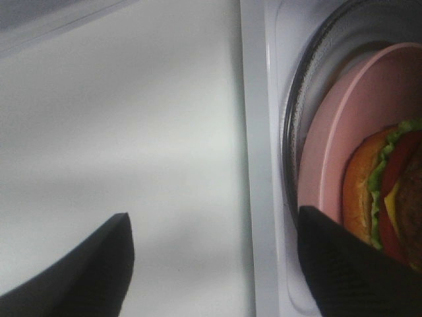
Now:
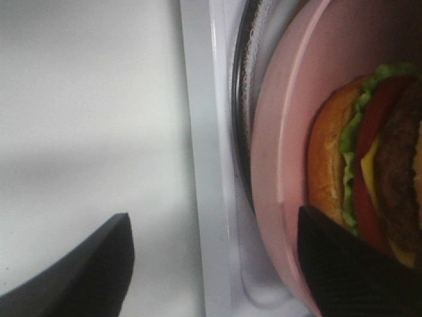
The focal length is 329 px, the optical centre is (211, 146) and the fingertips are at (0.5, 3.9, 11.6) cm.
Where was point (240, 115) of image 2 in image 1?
[289, 159]
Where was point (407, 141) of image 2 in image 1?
[420, 186]
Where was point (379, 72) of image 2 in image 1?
[401, 127]
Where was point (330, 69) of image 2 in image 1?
[363, 121]
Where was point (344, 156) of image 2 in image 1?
[371, 194]
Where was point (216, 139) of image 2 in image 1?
[269, 176]
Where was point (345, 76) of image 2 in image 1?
[375, 125]
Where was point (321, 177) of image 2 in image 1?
[353, 209]
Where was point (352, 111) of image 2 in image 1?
[378, 158]
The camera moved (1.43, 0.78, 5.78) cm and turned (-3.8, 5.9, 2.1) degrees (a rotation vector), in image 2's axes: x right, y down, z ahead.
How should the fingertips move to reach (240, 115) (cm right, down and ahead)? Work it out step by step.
Same point in image 1: (289, 159)
Lens distortion: small
Corrected for the turn = (289, 159) rotated by (3.8, -5.9, -2.1) degrees = (254, 135)
Parallax in y = 135 - 115 = 20 px
Pixels from centre = 135 - 146 = -11 px
Depth = (focal length * move down - pixels from centre * move ahead) / parallax = (329 * 0.78 - (-11) * 5.78) / 20 = (256.62 - (-63.58)) / 20 = 320.2 / 20 = 16.0 cm
Right of the camera = (x - centre x) * depth / focal length = (240 - 211) * 16.0 / 329 = 1.4 cm
Down from the camera = (y - centre y) * depth / focal length = (115 - 146) * 16.0 / 329 = -1.5 cm
From the fingertips = (right, down, depth) - fingertips = (1.4, -1.5, 16.0) - (0.5, 3.9, 11.6) = (0.9, -5.4, 4.4) cm
If I closed now, would that point be between the fingertips? no
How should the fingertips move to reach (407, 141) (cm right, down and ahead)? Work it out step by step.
Same point in image 1: (420, 186)
Lens distortion: small
Corrected for the turn = (420, 186) rotated by (3.8, -5.9, -2.1) degrees = (375, 156)
Parallax in x = 375 - 407 = -32 px
Pixels from centre = 375 - 211 = 164 px
Depth = (focal length * move right - pixels from centre * move ahead) / parallax = (329 * 1.43 - 164 * 5.78) / (-32) = (470.47 - 947.92) / (-32) = -477.45 / (-32) = 14.9 cm
Right of the camera = (x - centre x) * depth / focal length = (407 - 211) * 14.9 / 329 = 8.9 cm
Down from the camera = (y - centre y) * depth / focal length = (141 - 146) * 14.9 / 329 = -0.2 cm
From the fingertips = (right, down, depth) - fingertips = (8.9, -0.2, 14.9) - (0.5, 3.9, 11.6) = (8.4, -4.1, 3.3) cm
If I closed now, would that point be between the fingertips? no
